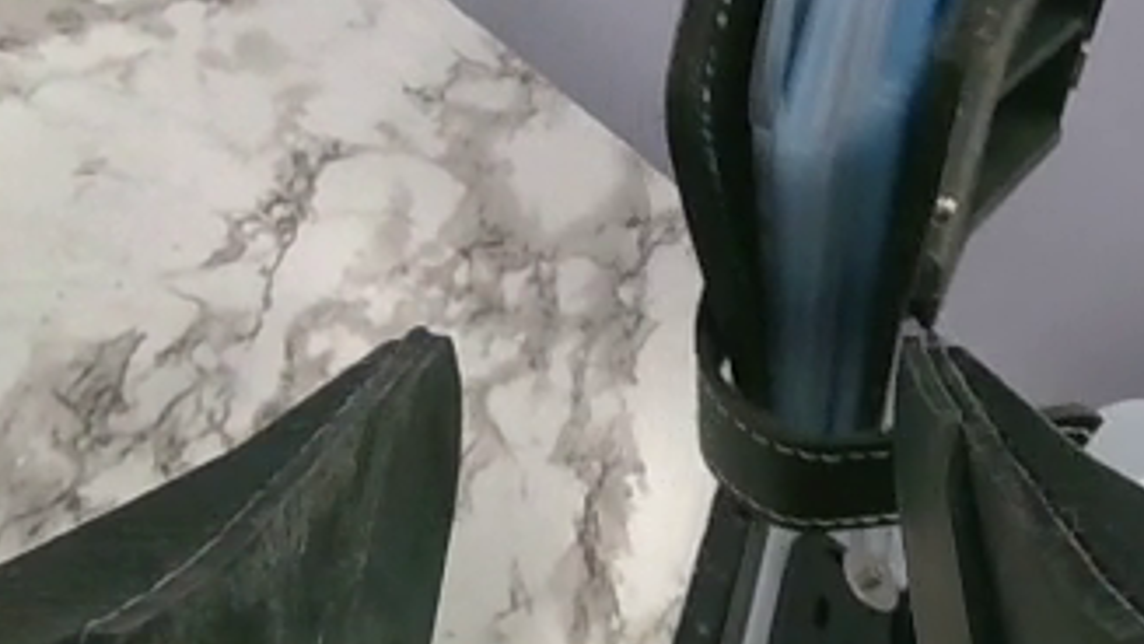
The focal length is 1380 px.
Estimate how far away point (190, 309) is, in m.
0.442
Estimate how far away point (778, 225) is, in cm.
14.3
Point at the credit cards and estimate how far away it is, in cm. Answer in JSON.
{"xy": [872, 12], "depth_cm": 13.7}
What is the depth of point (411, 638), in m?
0.133
